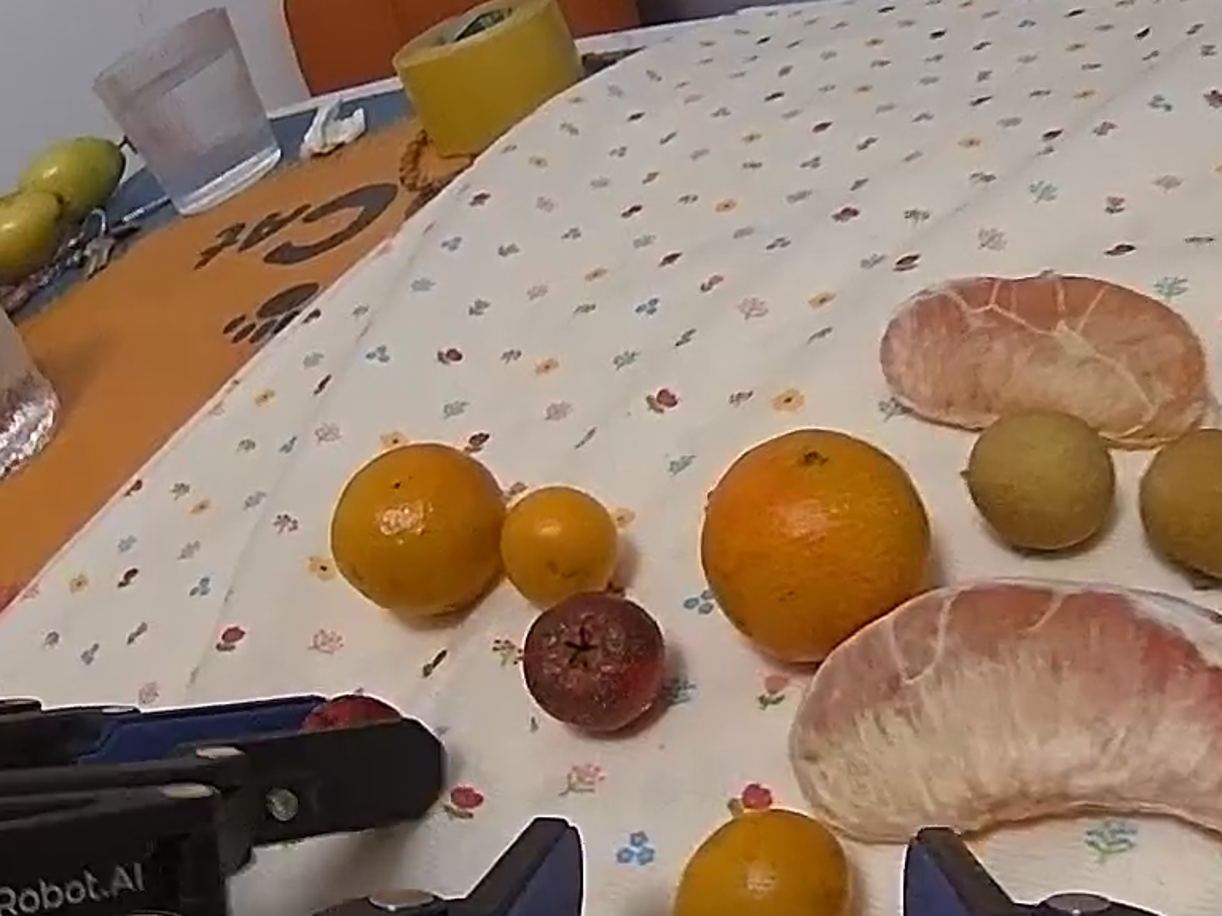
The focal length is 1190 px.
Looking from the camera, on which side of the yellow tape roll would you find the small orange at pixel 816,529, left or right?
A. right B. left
A
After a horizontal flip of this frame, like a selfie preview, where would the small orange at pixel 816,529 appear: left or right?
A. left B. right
A
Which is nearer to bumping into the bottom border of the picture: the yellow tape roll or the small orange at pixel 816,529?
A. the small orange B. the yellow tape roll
A
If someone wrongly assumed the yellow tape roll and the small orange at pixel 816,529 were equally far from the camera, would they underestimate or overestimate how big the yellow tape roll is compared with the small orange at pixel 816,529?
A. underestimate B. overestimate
A
